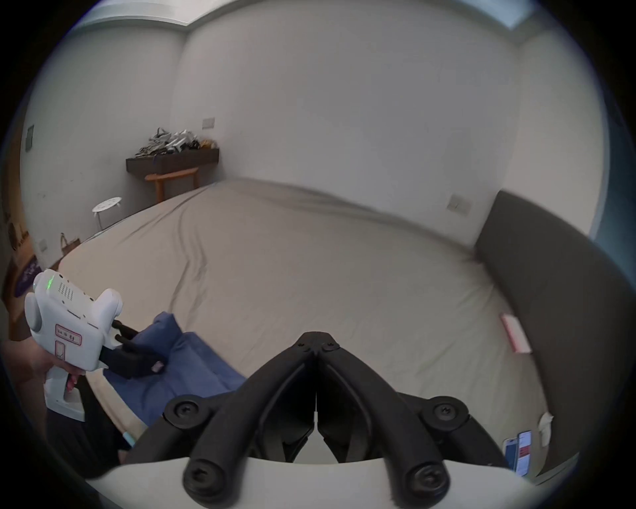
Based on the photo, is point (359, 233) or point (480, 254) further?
point (480, 254)

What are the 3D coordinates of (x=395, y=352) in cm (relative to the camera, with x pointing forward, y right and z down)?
(38.4, 18.3, 23.2)

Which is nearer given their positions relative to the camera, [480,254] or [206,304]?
[206,304]

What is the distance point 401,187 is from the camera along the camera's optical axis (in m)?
1.130

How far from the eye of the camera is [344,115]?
1.006 metres

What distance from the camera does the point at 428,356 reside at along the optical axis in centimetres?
37.7

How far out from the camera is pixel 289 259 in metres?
0.611

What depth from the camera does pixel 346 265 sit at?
2.111 feet

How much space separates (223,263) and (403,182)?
1.161m

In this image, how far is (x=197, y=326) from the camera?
1.121 feet

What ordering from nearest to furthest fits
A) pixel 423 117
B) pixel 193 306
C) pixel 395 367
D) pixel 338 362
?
pixel 338 362 → pixel 395 367 → pixel 193 306 → pixel 423 117

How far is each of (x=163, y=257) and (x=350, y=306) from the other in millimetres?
618

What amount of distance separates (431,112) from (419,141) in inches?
8.78

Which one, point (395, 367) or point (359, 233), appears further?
point (359, 233)

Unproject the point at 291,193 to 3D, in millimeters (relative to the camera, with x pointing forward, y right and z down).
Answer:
(1214, -179, -418)

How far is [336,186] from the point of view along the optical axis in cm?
127.6

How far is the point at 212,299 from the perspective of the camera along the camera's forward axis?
0.416 meters

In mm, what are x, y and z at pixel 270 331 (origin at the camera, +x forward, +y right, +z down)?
(383, -104, 169)

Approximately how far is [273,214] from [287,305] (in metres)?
0.553

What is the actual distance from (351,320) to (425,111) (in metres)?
1.278

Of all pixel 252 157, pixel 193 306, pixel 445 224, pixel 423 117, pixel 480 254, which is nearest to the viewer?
pixel 193 306

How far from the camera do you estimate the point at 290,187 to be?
1336 millimetres

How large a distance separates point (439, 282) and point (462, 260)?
426mm
